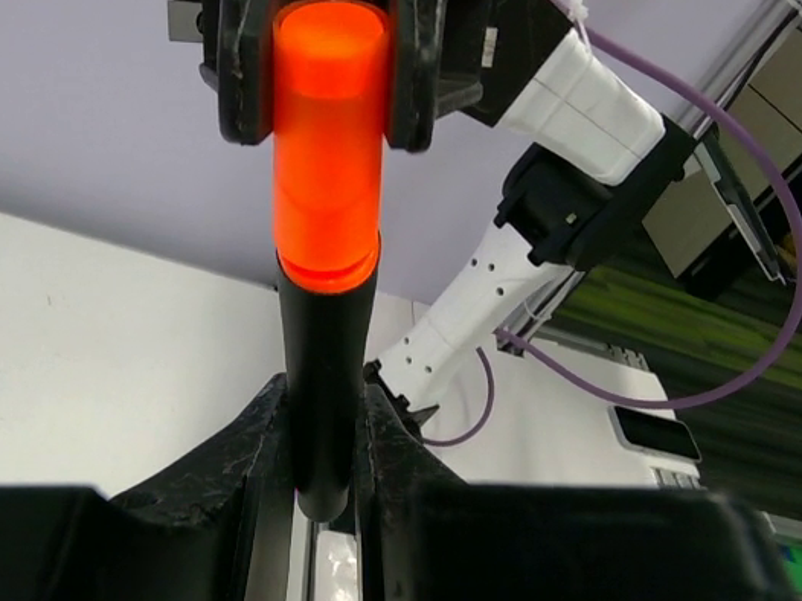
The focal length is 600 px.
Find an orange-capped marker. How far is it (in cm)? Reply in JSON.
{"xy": [328, 41], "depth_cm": 7.1}
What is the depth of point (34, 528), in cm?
3.3
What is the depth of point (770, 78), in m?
2.977
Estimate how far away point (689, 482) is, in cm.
87.6
